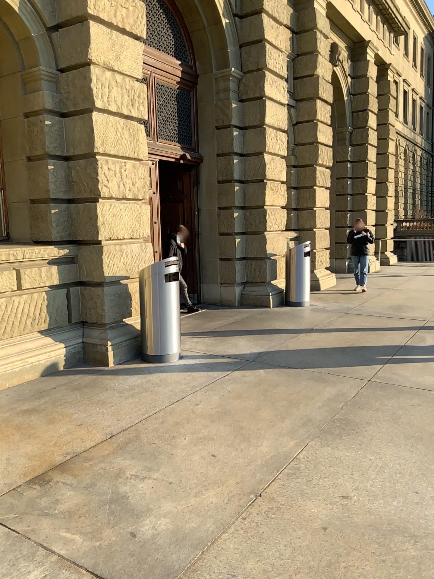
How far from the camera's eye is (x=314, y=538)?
2.55 m

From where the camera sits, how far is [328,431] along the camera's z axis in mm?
3793

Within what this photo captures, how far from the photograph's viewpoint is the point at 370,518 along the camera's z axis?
2.70 metres

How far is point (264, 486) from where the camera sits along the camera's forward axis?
9.96 ft

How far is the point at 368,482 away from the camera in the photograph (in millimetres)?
3057

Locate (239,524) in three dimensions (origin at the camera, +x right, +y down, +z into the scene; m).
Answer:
(0.13, 1.34, 2.67)

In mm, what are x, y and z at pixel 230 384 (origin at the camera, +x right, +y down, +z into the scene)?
(149, 1039, 4918)

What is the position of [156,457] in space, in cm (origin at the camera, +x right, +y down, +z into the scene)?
(-43, 125, 344)

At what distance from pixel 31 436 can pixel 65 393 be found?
941 millimetres

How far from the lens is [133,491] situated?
302cm

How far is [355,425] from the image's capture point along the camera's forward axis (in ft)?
12.8

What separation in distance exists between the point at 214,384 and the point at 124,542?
2452 millimetres

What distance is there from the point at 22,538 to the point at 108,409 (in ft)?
5.62

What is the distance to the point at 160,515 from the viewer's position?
276 centimetres

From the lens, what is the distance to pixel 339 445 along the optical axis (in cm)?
355
